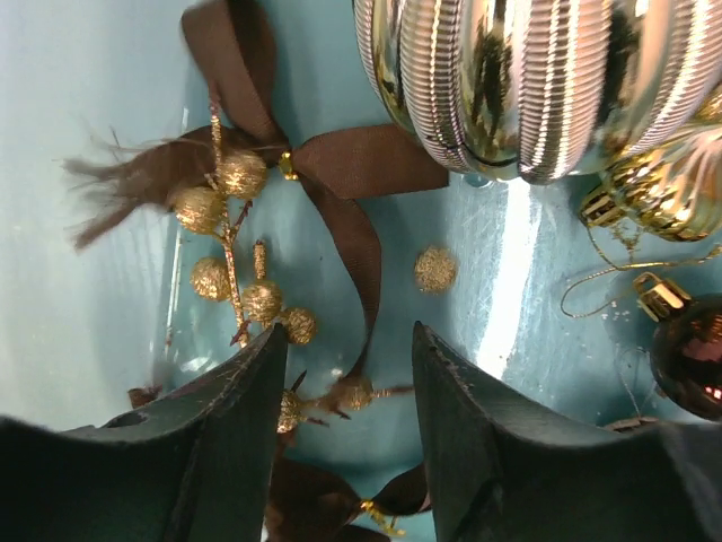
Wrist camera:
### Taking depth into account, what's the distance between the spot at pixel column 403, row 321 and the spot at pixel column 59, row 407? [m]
approximately 0.147 m

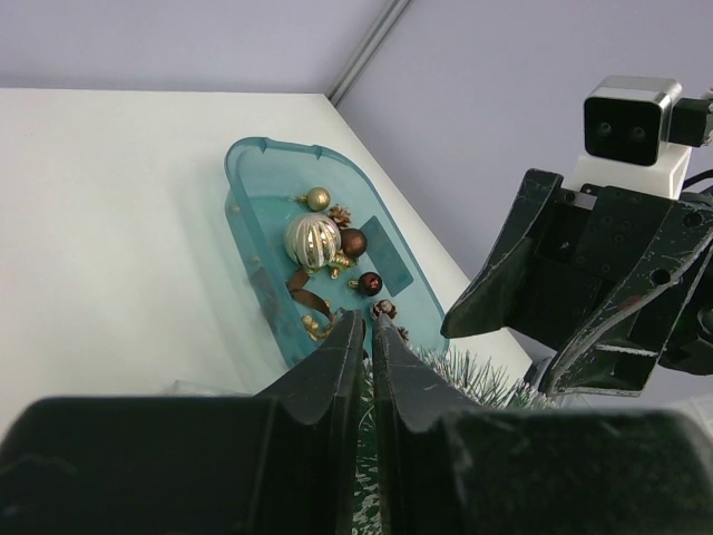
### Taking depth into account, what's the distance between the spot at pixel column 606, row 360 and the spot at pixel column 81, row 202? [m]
approximately 0.518 m

